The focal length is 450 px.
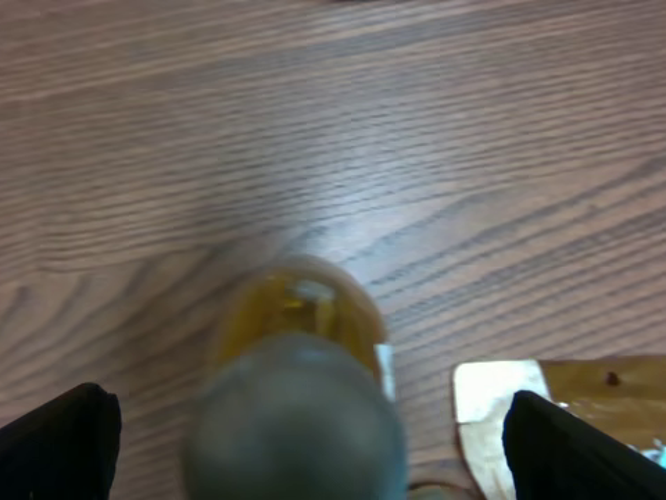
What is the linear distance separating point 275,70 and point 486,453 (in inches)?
8.61

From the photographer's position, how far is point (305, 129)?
0.226 metres

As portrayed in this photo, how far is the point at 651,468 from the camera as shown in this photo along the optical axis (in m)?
0.065

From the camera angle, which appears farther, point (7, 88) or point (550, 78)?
point (550, 78)

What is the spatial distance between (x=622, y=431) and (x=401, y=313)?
11.5 centimetres

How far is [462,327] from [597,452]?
0.161 metres

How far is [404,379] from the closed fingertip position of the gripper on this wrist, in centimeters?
14.0

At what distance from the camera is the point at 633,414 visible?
8.61 inches

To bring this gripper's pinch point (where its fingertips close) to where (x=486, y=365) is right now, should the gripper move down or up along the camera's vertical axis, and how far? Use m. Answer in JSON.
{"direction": "down", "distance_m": 0.024}

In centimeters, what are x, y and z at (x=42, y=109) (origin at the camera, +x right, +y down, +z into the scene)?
(-14.4, -7.0, 21.4)

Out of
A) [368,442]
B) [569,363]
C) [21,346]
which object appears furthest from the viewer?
[569,363]

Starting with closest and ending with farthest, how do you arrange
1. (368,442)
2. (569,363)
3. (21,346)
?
(368,442) < (21,346) < (569,363)

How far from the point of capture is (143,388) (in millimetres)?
212

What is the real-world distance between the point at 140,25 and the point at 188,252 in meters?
0.117

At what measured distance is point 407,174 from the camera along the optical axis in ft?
0.755

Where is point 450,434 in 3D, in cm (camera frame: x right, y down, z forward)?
(5.8, 9.1, 22.6)

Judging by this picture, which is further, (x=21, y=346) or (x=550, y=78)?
(x=550, y=78)

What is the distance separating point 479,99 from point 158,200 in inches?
6.71

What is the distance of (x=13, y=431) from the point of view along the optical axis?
67 millimetres

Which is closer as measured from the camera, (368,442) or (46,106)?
(368,442)

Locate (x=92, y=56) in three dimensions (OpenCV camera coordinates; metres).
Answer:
(-0.120, -0.097, 0.218)

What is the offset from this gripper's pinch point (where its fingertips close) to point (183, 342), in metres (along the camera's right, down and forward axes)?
(-0.066, 0.011, 0.120)

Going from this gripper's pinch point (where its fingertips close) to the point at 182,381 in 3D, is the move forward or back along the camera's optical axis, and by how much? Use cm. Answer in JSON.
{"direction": "forward", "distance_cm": 11.9}

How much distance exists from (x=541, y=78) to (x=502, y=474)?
203mm

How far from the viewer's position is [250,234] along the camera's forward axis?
22.1cm

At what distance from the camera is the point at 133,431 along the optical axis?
0.210m

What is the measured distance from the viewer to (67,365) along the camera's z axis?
209 mm
